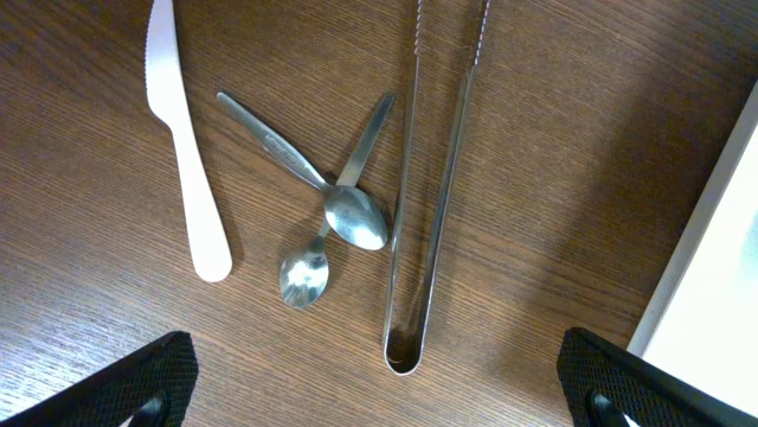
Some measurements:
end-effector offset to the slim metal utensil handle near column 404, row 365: 15 mm to the right, then 110 mm down, then 96 mm forward
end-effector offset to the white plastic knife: 125 mm to the left, then 34 mm up, then 162 mm forward
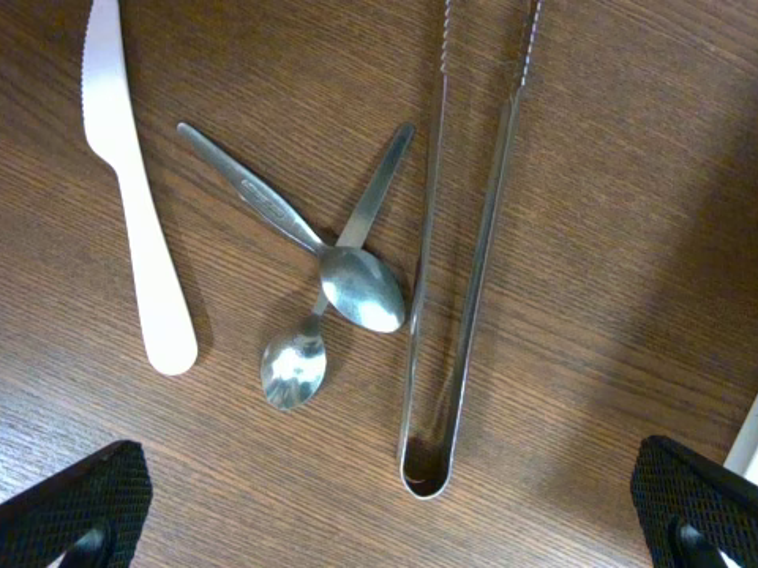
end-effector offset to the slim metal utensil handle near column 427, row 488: 15 mm to the right, then 110 mm down, then 95 mm forward
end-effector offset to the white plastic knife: 125 mm to the left, then 34 mm up, then 162 mm forward
